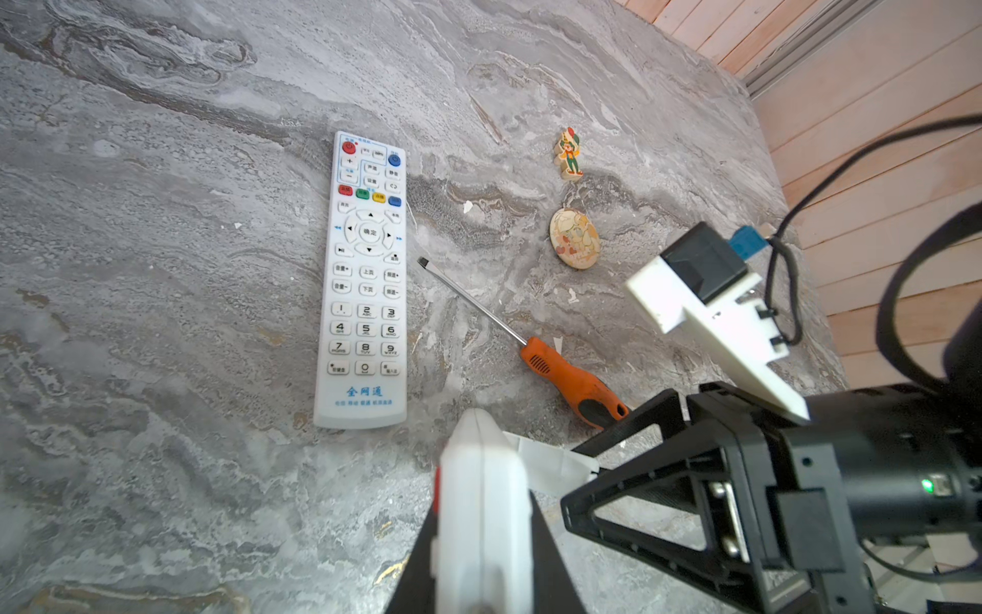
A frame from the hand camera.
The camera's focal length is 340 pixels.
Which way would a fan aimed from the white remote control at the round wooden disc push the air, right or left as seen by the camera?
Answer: right
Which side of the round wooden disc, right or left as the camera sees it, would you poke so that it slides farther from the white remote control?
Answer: left
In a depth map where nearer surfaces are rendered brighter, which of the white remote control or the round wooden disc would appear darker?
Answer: the round wooden disc
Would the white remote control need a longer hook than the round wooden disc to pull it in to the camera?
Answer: no
